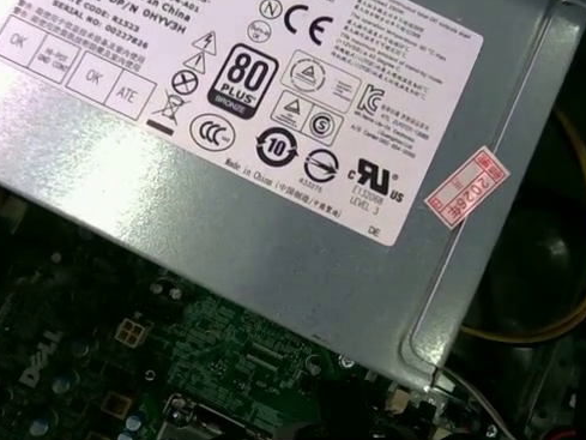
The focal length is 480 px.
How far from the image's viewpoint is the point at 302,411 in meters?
0.213

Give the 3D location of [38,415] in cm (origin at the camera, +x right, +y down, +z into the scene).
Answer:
(-11.0, 8.5, 21.0)

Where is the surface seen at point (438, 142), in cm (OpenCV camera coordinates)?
(2.6, -1.4, 8.2)

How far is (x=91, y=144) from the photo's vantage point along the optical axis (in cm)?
8.1

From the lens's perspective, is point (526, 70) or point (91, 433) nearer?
point (526, 70)

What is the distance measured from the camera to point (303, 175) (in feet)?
0.266

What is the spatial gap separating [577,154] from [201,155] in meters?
0.126

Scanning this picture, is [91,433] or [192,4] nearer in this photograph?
[192,4]

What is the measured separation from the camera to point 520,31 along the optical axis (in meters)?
0.085

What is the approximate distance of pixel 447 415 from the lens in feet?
0.700

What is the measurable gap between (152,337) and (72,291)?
0.042m

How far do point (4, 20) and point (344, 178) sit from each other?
0.065 meters

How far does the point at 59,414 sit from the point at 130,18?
189 mm

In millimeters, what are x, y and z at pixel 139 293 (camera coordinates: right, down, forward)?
(-69, 33, 217)

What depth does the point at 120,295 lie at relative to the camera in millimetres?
217

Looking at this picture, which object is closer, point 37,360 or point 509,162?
point 509,162

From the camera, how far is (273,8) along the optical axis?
0.084m

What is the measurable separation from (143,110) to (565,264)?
0.747ft

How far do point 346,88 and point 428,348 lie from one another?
0.047 m

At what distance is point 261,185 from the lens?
8.1 cm

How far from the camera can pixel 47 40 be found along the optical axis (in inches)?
3.25
